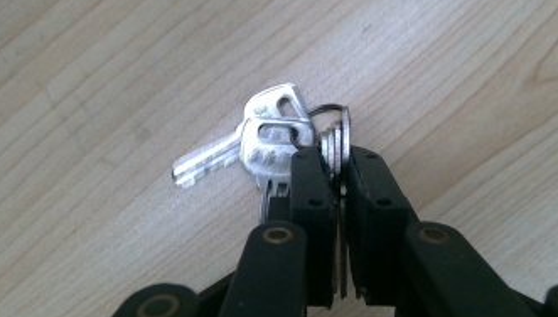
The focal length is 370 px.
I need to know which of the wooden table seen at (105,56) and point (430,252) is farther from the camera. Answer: The wooden table seen at (105,56) sits farther back.
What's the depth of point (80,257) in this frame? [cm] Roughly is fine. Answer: 13 cm.
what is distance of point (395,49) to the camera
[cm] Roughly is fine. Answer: 12 cm, roughly.
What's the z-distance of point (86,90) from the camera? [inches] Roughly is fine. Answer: Roughly 5 in from the viewpoint.
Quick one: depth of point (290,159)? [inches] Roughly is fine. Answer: It's 4 in away.
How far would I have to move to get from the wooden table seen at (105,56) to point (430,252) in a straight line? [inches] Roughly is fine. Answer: It comes to 5 in.
